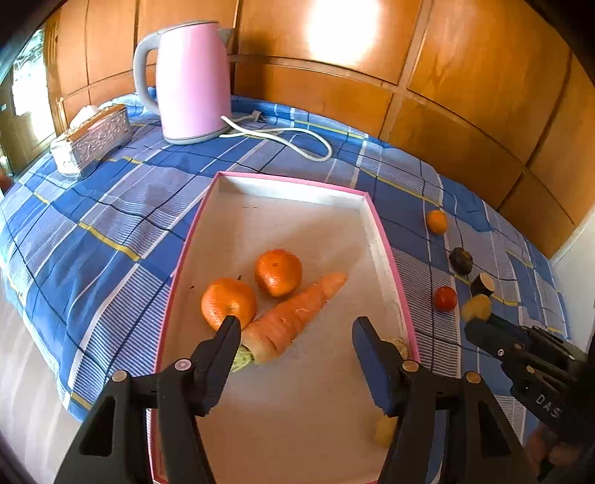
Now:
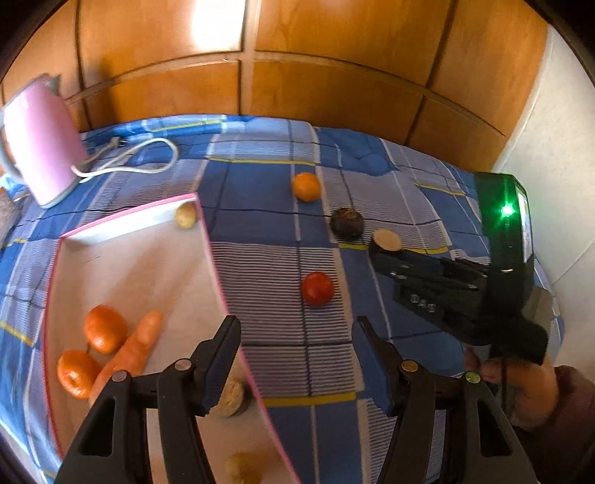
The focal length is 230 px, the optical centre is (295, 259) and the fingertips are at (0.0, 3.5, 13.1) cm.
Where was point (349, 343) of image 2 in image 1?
[457, 345]
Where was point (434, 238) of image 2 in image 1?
[510, 293]
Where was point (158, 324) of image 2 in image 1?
[340, 285]
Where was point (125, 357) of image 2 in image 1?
[306, 304]
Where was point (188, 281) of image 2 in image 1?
[355, 260]
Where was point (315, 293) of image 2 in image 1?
[444, 302]
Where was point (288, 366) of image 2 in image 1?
[421, 349]
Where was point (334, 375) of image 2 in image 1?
[446, 365]
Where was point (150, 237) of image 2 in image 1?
[314, 212]
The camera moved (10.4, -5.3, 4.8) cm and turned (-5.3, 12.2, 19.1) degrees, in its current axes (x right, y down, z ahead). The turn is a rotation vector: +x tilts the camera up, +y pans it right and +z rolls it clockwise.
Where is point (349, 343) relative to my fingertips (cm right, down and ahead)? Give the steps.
In image 1: (457, 345)
Lens distortion: large, but it mostly cancels out here
Without the rotation = (457, 345) rotated by (5.3, -12.2, -19.1) degrees = (404, 271)
Shift in y = 271 − 343 = -72 px
Pixels from centre = 271 − 259 = 12 px
Depth = (focal length × move down − pixels from centre × move ahead) / shift = (230 × (-5.3) − 12 × 4.8) / (-72) = (-1219 − 57.6) / (-72) = -1276.6 / (-72) = 17.7 cm
Right of the camera ≈ 4.4 cm
Down from the camera ≈ 6.9 cm
Offset = (right, down, depth) − fingertips = (4.4, 6.9, 17.7) − (0.0, 3.5, 13.1) = (4.4, 3.4, 4.6) cm
Between the fingers? no
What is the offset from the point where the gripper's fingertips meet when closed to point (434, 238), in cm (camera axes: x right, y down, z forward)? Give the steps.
In image 1: (510, 293)
Lens distortion: too large to triangulate
Depth by eye ≈ 28.2 cm
Right of the camera ≈ 19.8 cm
Down from the camera ≈ -3.0 cm
Offset = (right, down, depth) − fingertips = (19.8, -3.0, 28.2) − (0.0, 3.5, 13.1) = (19.8, -6.5, 15.1) cm
Between the fingers? no
